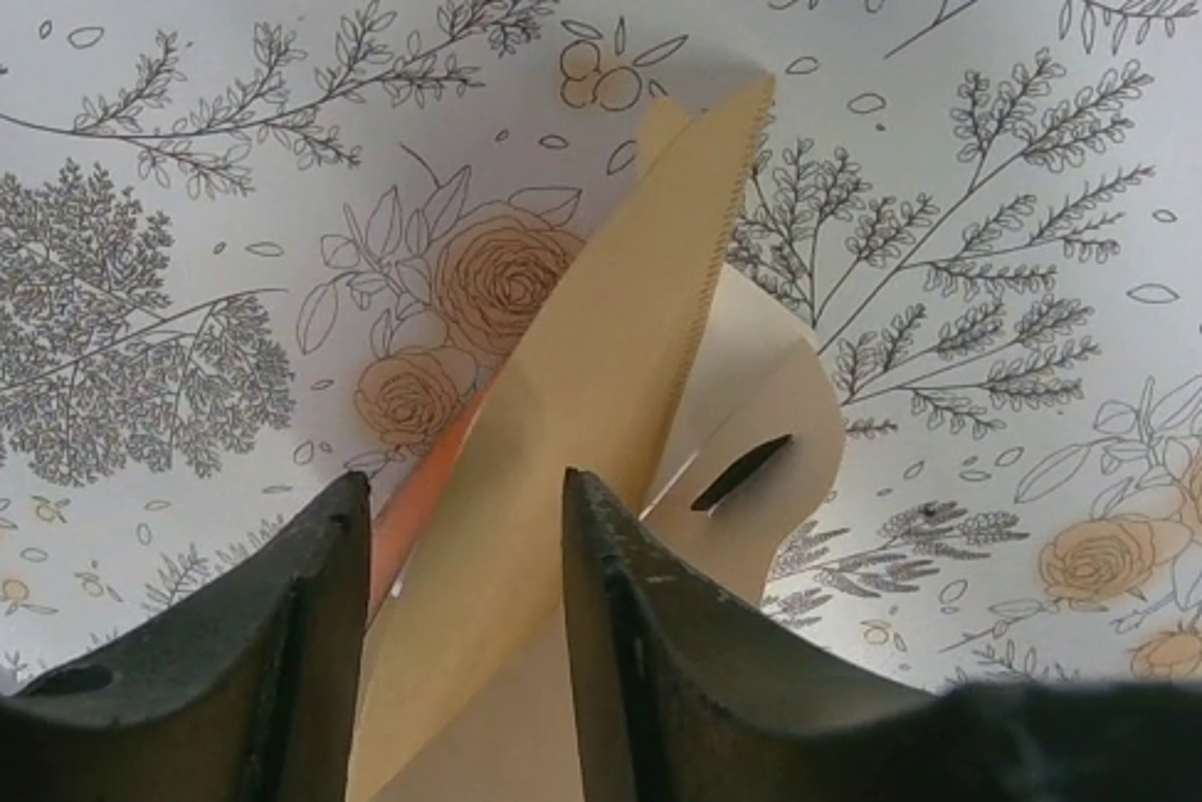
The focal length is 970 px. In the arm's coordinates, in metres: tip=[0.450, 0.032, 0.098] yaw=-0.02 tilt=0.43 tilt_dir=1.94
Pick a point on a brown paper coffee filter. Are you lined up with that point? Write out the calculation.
Brown paper coffee filter: pixel (586, 396)
Going straight down, the gripper lands at: (528, 288)
Gap right in the image ≈ 0.016 m
Gap up in the image ≈ -0.005 m
Image right, in the arm's axes = (cos(yaw), sin(yaw)) = (cos(-0.02), sin(-0.02)) = (1.000, -0.020)
Image up, in the arm's axes = (-sin(yaw), cos(yaw)) = (0.020, 1.000)
Move = gap right × image right + gap up × image up = 0.016 × (1.000, -0.020) + (-0.005) × (0.020, 1.000) = (0.016, -0.005) m
Goal = tip + move = (0.450, 0.032) + (0.016, -0.005) = (0.466, 0.027) m
Distance to move = √(0.016² + (-0.005)²) = 0.017 m
Lined up (within 0.02 m)? 0.017 < 0.02, so yes
